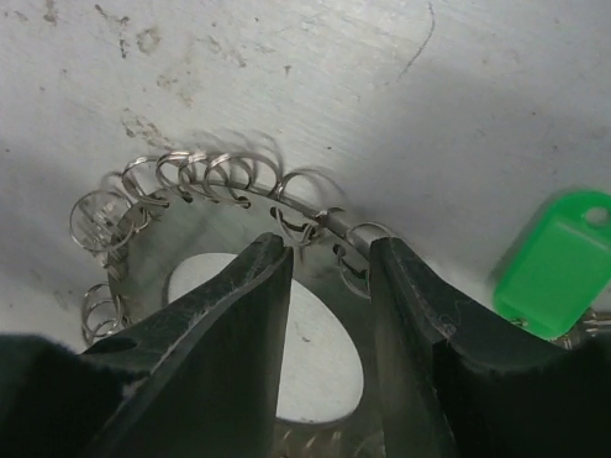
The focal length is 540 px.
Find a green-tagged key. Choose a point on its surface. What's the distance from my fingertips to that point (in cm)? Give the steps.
Where the fingertips would meet: at (328, 240), depth ≈ 14.9 cm
Green-tagged key: at (577, 248), depth ≈ 13.5 cm
Forward = object depth − fingertip depth = 13.5 − 14.9 = -1.4 cm
Right of the fingertips ≈ 6.3 cm
Down from the fingertips ≈ 0.1 cm
Total distance = √(forward² + right² + down²) = √((-1.4)² + 6.3² + 0.1²) = 6.5 cm
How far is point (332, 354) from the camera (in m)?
0.194
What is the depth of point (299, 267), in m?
0.179
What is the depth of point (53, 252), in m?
0.235
